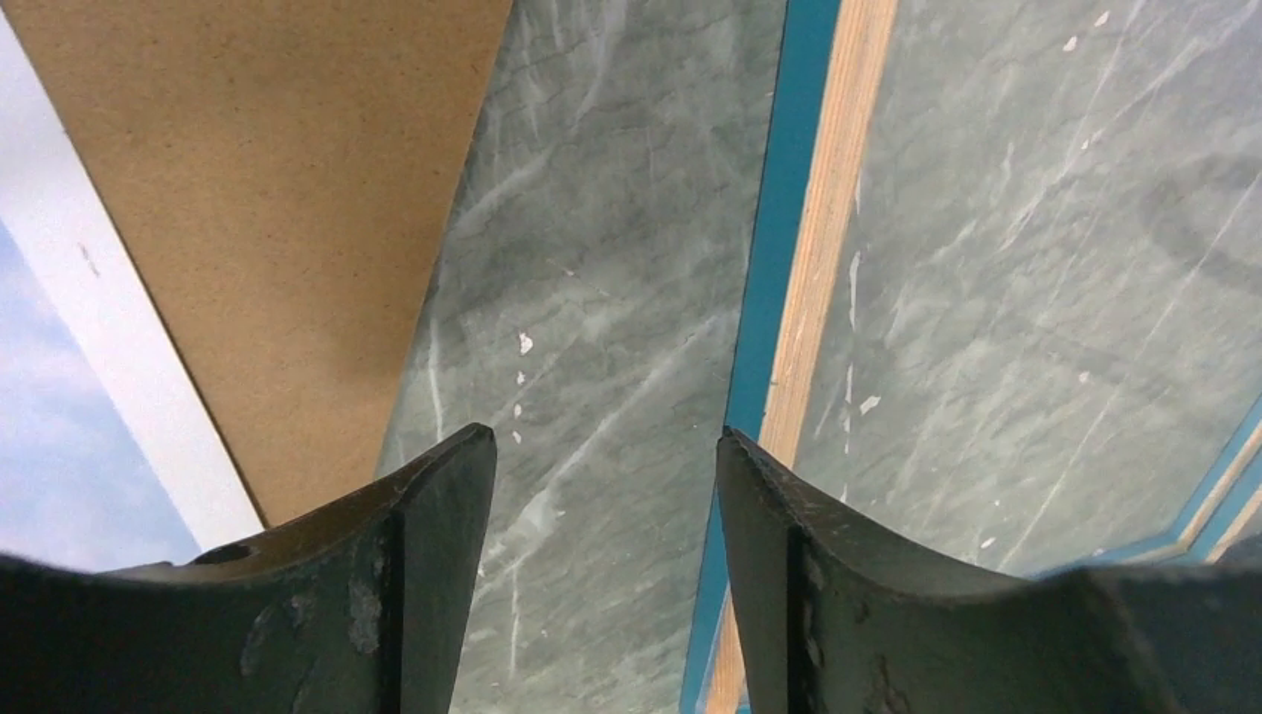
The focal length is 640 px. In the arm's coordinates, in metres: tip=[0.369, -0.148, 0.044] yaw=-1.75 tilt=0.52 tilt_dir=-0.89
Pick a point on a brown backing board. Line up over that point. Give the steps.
Brown backing board: at (270, 118)
Spot straight below the gripper: (565, 368)
Offset right in the picture ≈ -0.057 m
Offset up in the picture ≈ 0.070 m
Picture right, in the arm's axes = (cos(yaw), sin(yaw)) = (cos(-1.75), sin(-1.75)) = (-0.178, -0.984)
Picture up, in the arm's axes = (-sin(yaw), cos(yaw)) = (0.984, -0.178)
Move = offset right * picture right + offset up * picture up = -0.057 * (-0.178, -0.984) + 0.070 * (0.984, -0.178) = (0.079, 0.044) m
Target = tip + move = (0.369, -0.148) + (0.079, 0.044) = (0.448, -0.104) m
Length of the move = sqrt(0.079^2 + 0.044^2) = 0.090 m
Lined up before the move (within 0.02 m)? 0.090 >= 0.02, so no
